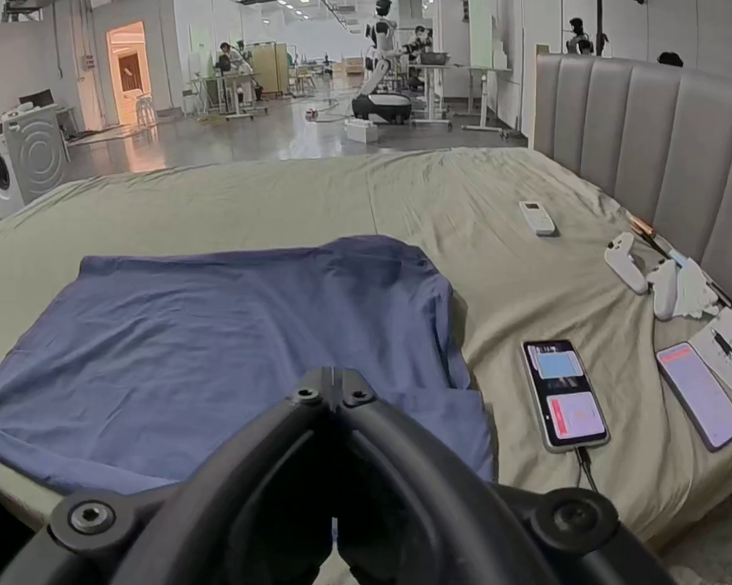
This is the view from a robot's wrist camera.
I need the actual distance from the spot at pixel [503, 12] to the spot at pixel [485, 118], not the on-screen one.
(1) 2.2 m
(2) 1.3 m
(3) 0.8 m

(2) 1.3 m

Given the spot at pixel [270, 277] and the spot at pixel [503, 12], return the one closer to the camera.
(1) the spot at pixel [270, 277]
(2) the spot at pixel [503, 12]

(1) the spot at pixel [270, 277]

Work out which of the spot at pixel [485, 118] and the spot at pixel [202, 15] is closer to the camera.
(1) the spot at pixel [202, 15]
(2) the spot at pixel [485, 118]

(2) the spot at pixel [485, 118]

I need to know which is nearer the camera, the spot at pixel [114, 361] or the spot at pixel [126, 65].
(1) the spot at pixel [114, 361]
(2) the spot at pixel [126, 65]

(1) the spot at pixel [114, 361]

